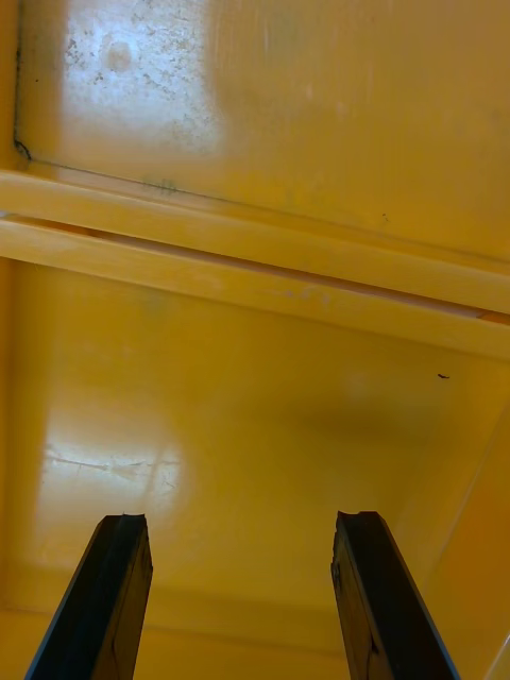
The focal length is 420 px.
Prompt: Next: point [437, 303] or point [283, 131], which is closer to the camera?
Response: point [437, 303]

Prompt: In three-dimensional space, how far apart are point [283, 131] and point [282, 666]? Answer in metres. Just the number.
Response: 0.366

Prompt: Point [453, 632] is how far from the camera? Answer in metres. Just the number.
Response: 0.278

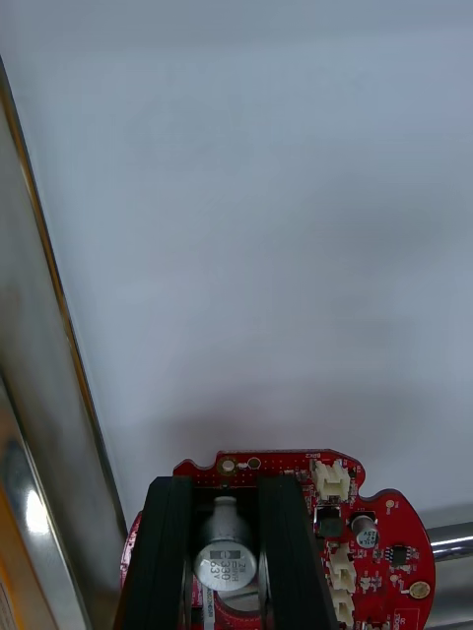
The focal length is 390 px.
Prompt: In three-dimensional space, how far apart are point [336, 231] and point [159, 122]? Answer in metres. Just the number.
Response: 0.063

Prompt: Point [51, 597] is how far from the camera? Answer in metres. Just the number.
Response: 0.126

